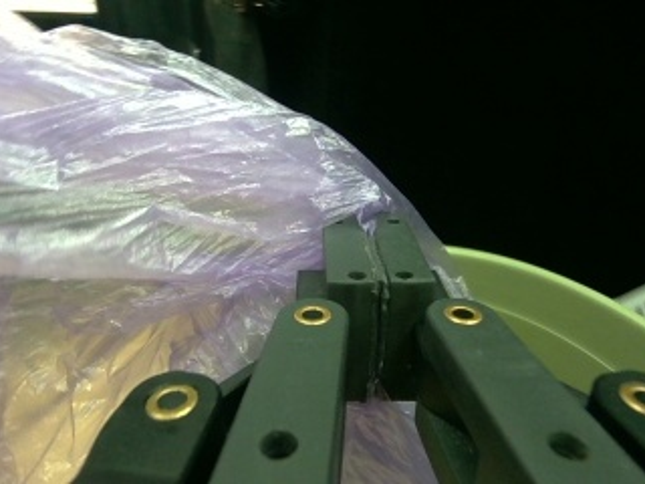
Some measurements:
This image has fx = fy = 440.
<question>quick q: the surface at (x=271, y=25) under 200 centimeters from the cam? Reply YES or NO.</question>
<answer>YES</answer>
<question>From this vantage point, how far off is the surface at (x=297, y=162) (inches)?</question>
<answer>4.3 inches</answer>
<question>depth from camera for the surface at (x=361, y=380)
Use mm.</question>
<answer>85 millimeters</answer>
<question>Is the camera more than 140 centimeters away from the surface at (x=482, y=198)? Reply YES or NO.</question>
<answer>NO</answer>
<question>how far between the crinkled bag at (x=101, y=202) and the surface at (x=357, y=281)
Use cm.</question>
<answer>6.4 centimeters</answer>
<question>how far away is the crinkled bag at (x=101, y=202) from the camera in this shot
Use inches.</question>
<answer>4.0 inches</answer>
